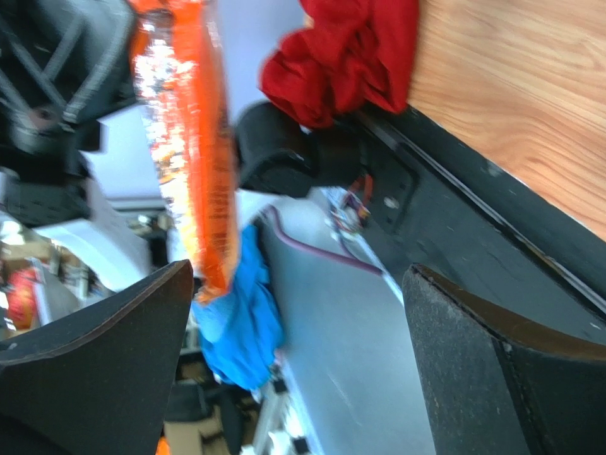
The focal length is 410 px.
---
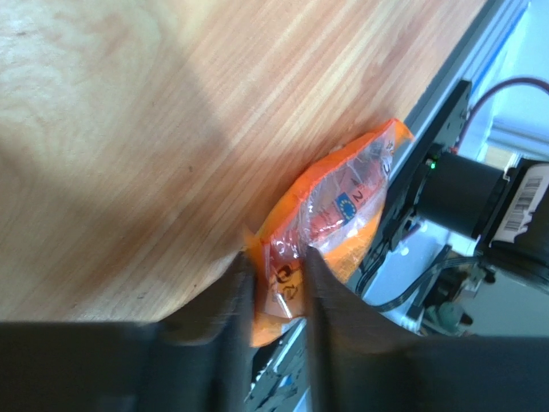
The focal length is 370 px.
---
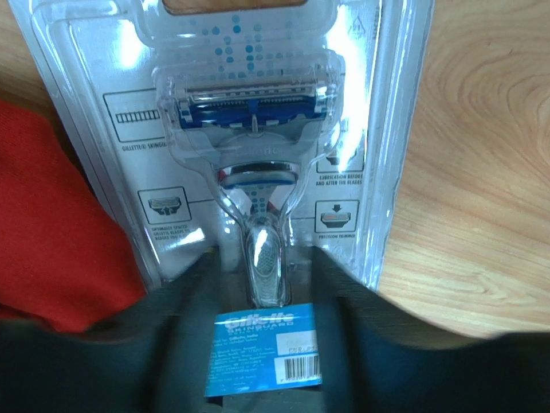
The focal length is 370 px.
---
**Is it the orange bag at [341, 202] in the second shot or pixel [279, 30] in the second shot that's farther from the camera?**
the orange bag at [341, 202] in the second shot

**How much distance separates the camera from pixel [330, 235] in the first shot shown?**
53.8 cm

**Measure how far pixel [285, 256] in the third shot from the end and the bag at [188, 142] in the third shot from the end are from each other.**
55.7 cm

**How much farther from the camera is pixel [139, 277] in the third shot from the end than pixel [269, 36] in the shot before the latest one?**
37.2 cm

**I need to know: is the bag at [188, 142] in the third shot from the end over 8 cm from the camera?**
yes

